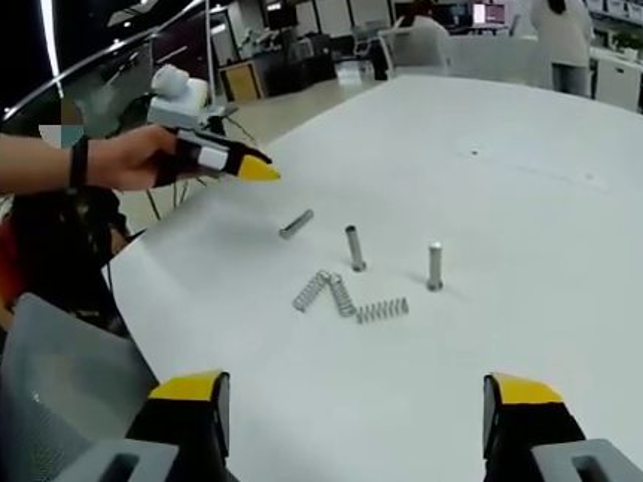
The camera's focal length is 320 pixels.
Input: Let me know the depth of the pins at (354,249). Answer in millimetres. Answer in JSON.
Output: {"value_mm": 339}
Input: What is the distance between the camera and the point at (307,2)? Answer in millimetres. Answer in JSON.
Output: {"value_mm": 4630}
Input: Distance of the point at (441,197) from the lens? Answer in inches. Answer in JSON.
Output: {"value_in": 16.9}
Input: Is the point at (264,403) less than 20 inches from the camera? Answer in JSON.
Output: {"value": true}
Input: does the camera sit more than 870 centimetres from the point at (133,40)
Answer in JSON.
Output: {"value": false}
